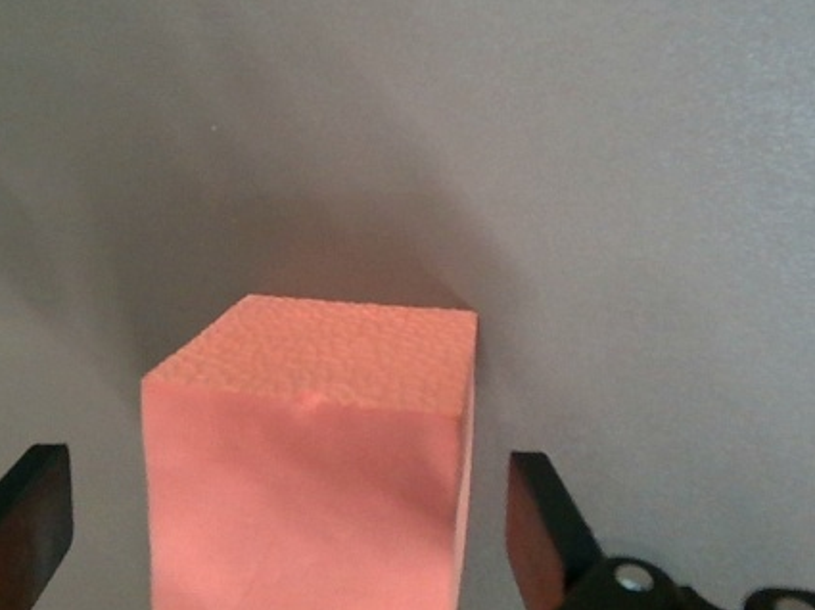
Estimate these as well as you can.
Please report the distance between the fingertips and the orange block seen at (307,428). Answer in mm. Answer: The orange block seen at (307,428) is 46 millimeters away.
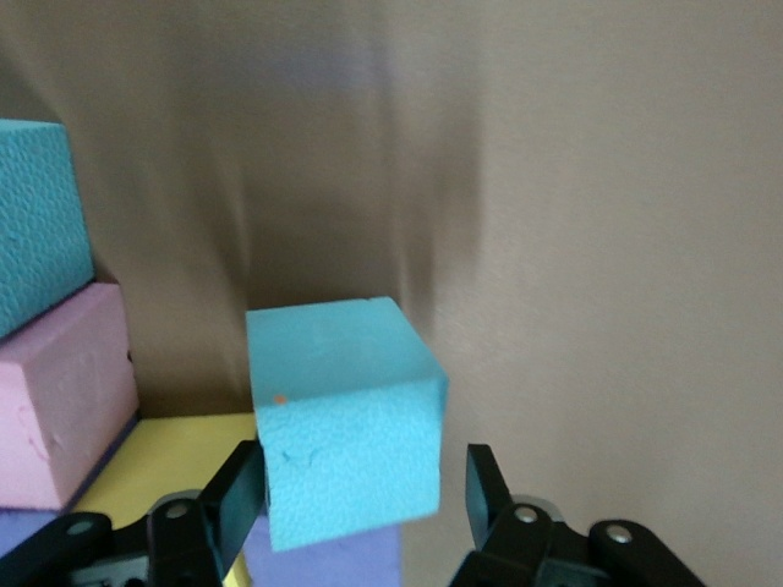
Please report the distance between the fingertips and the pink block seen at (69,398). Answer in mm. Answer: The pink block seen at (69,398) is 108 millimeters away.
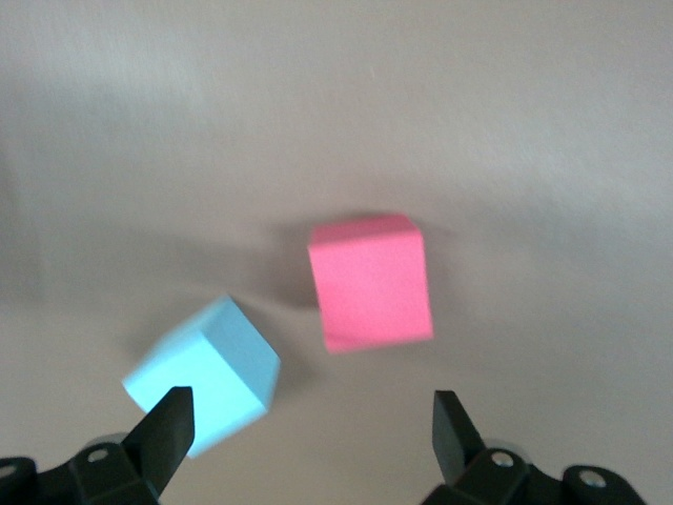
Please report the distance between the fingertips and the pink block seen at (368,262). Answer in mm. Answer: The pink block seen at (368,262) is 83 millimeters away.
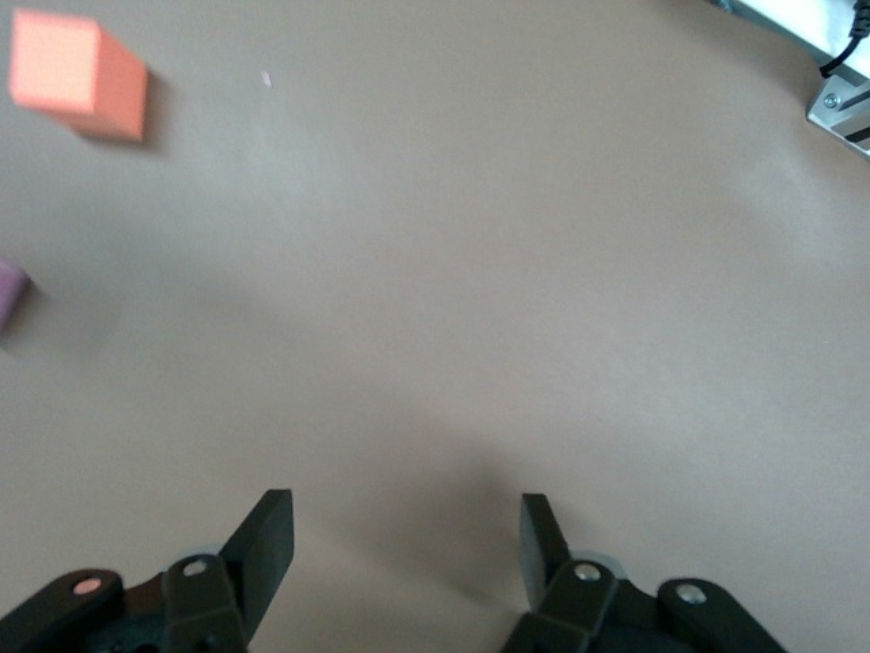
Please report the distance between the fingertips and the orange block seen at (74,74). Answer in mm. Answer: The orange block seen at (74,74) is 414 millimeters away.
